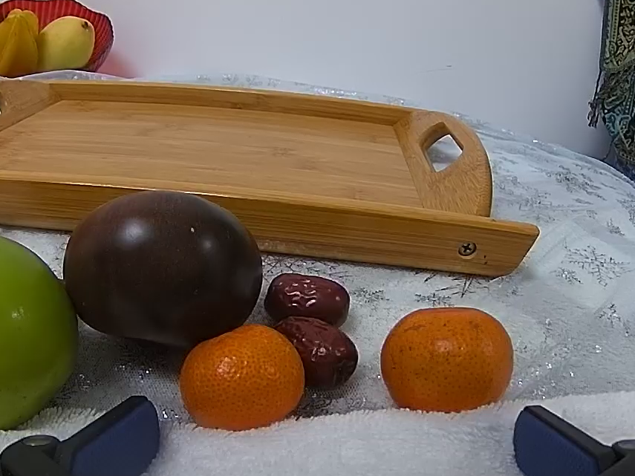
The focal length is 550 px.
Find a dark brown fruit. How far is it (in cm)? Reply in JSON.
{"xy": [320, 297], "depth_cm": 19.5}
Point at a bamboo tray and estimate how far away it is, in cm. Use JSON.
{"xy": [324, 177], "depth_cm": 32.0}
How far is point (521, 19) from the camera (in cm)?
72.1
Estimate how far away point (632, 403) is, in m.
0.153
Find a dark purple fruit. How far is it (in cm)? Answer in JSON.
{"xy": [163, 267], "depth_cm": 15.0}
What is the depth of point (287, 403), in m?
0.154
